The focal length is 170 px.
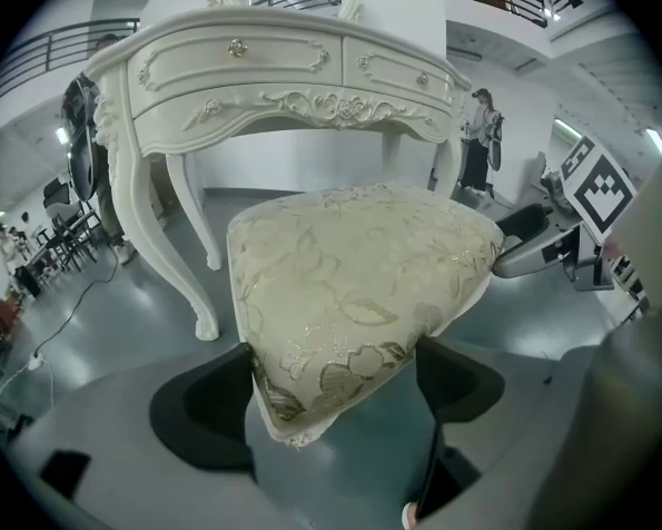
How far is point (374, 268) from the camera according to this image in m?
0.115

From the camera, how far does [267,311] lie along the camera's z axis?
9.9cm

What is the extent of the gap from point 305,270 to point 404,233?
0.091 m

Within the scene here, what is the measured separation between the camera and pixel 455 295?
11.0 centimetres

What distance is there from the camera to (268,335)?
93 mm

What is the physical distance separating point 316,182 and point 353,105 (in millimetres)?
989

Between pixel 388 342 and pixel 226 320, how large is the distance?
2.079 feet

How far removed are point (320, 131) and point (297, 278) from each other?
4.050ft

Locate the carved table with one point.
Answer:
[252,76]

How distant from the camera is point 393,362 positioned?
0.090 metres

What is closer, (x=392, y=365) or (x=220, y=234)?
(x=392, y=365)

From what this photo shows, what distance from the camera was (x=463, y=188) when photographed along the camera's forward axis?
2154 millimetres

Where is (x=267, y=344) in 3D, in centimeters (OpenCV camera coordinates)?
(-3.8, 4.8, 9.1)

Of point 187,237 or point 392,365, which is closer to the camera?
point 392,365

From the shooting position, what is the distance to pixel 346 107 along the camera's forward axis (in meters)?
0.266

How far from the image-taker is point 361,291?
0.106 m

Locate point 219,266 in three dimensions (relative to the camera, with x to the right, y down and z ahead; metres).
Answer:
(-0.550, 0.010, 0.741)
